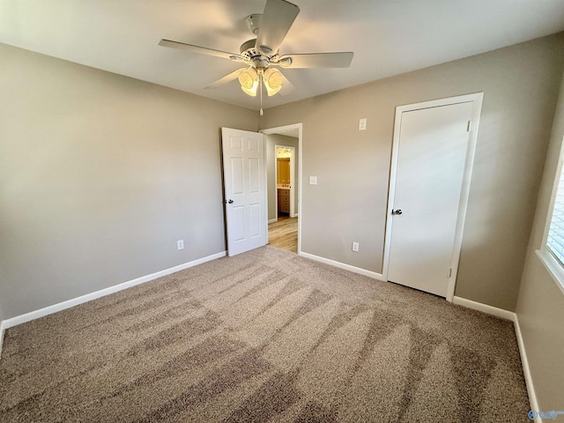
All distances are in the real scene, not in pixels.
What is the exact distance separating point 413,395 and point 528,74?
8.21ft

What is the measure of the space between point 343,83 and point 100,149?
272 cm

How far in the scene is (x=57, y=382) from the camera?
4.63 ft

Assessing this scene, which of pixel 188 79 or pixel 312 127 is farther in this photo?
pixel 312 127

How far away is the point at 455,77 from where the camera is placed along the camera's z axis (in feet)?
6.67

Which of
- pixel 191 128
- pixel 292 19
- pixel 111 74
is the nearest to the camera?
pixel 292 19

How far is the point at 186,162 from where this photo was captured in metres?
2.94

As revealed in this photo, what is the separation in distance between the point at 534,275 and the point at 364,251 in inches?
57.4

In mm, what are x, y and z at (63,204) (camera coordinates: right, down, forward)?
(-2068, -71, 2092)

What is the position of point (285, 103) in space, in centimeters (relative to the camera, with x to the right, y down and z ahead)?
(6, -164, 335)

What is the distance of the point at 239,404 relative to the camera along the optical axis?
126 cm

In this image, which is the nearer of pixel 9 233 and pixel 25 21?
pixel 25 21

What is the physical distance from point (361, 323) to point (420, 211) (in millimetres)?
1332

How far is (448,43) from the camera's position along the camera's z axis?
1754 millimetres

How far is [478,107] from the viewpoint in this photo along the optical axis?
6.37 feet

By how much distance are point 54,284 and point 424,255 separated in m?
3.74

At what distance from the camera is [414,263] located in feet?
8.09

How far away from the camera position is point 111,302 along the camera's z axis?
7.44ft

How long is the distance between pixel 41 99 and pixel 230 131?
1900 millimetres

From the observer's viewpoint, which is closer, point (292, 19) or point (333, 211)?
point (292, 19)

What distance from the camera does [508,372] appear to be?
1.46 metres

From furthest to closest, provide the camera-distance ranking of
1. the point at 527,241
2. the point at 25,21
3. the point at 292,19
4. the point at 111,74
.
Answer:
1. the point at 111,74
2. the point at 527,241
3. the point at 25,21
4. the point at 292,19

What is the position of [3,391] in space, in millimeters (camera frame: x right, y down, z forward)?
(-1702, 1104, 1351)
